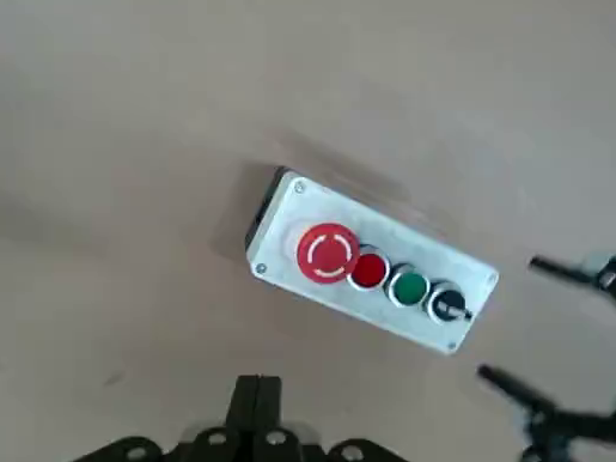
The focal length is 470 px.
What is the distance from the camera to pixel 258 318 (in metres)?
0.379

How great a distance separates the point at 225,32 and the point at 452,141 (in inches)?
7.56

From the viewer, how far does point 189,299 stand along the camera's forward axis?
0.363m

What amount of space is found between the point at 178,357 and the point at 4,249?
6.06 inches

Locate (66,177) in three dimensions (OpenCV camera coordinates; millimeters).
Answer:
(-172, -38, 323)

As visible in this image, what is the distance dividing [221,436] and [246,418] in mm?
12

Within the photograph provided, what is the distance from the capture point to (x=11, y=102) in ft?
0.999

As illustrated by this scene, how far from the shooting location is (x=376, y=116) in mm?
360

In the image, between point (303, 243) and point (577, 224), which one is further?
point (577, 224)

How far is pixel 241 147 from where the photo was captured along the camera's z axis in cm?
34.4

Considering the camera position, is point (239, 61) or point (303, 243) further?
point (239, 61)

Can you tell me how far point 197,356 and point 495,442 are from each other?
31.3 cm

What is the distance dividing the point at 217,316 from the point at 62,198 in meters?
0.146

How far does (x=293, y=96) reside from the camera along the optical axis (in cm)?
34.3

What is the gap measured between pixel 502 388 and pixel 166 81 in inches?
13.42

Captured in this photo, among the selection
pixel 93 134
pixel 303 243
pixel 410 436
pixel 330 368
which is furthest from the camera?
pixel 410 436

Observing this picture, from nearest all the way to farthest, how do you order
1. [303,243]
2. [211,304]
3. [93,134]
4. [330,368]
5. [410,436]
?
[303,243]
[93,134]
[211,304]
[330,368]
[410,436]

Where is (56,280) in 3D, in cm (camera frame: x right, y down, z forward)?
(-18.9, 3.7, 33.8)

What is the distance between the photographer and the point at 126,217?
33.8cm

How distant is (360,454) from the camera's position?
10.0 centimetres

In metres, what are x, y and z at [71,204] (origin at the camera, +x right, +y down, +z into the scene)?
(-0.171, -0.020, 0.328)

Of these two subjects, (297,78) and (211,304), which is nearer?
(297,78)

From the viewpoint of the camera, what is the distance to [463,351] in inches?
16.87
